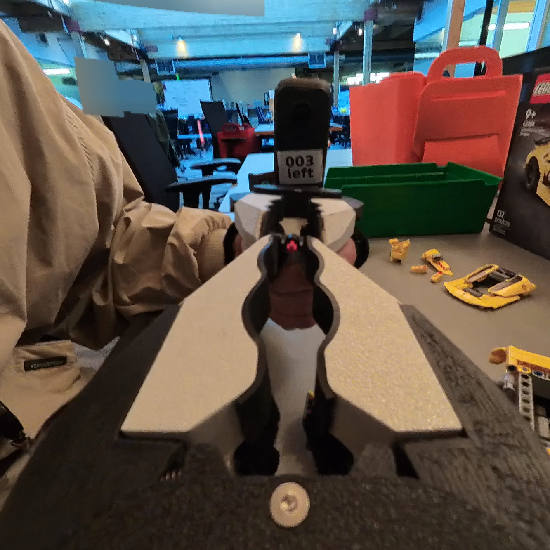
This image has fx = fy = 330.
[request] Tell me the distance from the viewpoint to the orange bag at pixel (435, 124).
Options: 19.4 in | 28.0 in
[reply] 28.0 in
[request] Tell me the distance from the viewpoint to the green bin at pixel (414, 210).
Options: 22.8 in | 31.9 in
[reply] 22.8 in
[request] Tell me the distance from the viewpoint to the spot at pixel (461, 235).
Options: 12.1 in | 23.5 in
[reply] 23.5 in
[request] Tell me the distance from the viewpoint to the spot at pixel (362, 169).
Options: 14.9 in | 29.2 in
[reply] 29.2 in
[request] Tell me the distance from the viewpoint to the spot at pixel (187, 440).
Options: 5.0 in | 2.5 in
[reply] 2.5 in
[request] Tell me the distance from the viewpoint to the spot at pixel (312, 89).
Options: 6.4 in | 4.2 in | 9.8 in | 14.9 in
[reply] 9.8 in
